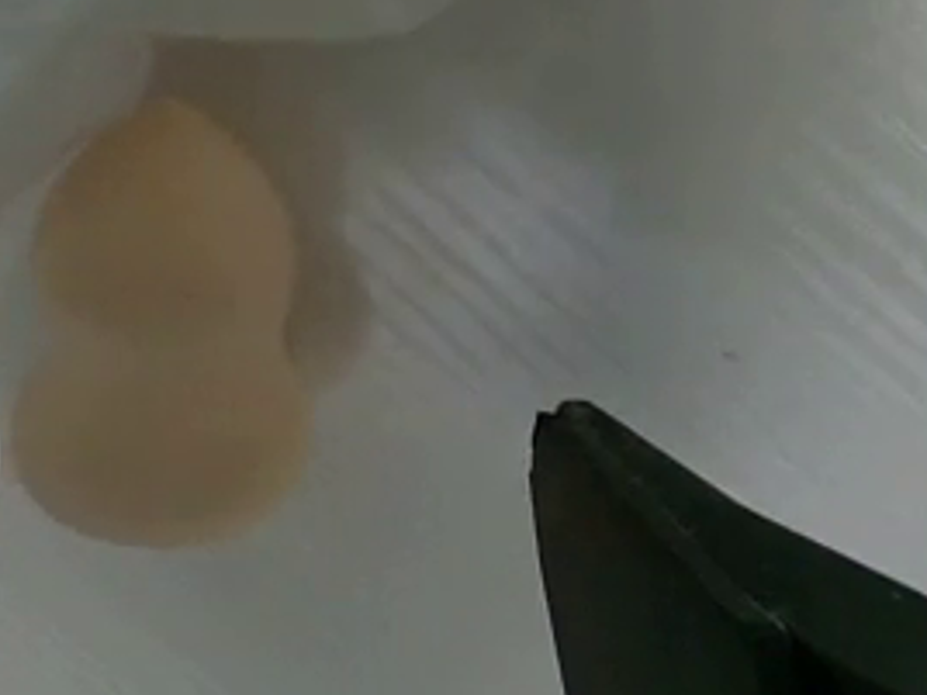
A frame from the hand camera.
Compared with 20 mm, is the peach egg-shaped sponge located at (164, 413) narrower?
no

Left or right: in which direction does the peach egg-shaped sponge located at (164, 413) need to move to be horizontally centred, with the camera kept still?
right

